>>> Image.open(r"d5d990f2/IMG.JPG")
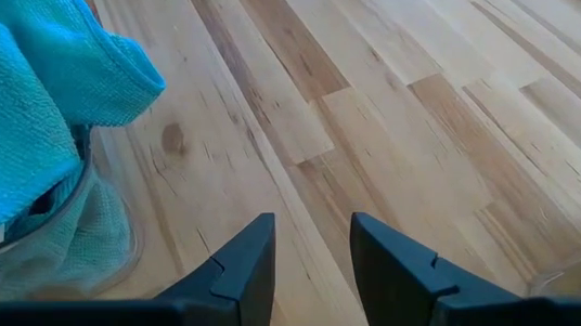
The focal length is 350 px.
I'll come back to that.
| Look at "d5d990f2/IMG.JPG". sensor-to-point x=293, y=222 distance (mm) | 237 |
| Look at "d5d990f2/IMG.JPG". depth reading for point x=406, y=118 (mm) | 289 |
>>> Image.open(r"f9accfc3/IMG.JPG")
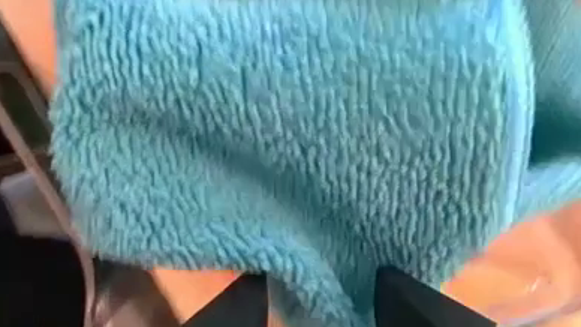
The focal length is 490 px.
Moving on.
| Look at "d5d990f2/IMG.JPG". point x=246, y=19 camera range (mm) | 342 |
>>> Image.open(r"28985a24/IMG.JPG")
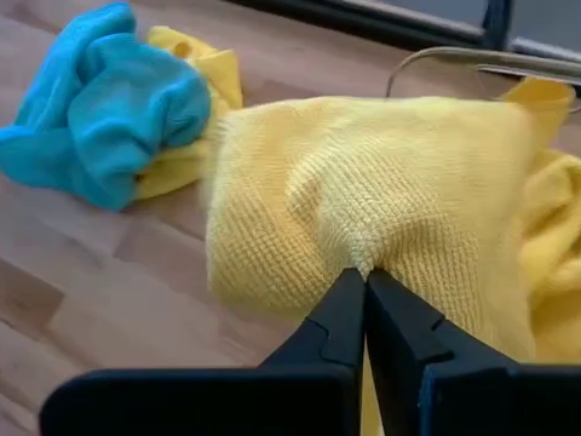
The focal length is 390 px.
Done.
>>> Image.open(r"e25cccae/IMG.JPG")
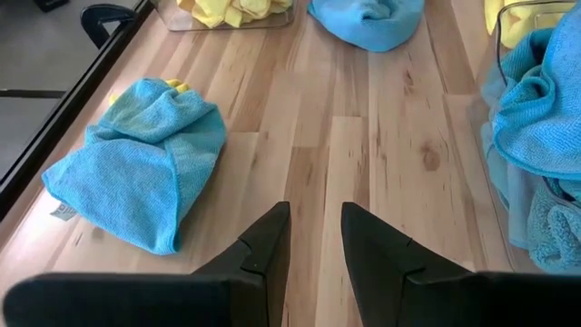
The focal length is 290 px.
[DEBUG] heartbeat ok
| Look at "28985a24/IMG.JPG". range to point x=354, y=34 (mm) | 368 |
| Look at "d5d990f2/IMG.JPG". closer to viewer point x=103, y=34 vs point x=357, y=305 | point x=103, y=34 |
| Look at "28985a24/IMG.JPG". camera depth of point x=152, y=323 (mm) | 326 |
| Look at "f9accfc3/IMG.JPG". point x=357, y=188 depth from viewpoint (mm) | 103 |
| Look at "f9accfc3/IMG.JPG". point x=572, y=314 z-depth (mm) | 210 |
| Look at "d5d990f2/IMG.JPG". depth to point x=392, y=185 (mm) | 256 |
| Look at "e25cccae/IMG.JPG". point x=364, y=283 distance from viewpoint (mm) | 82 |
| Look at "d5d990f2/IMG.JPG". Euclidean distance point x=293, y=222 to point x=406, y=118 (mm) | 131 |
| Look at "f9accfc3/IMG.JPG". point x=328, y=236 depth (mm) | 107 |
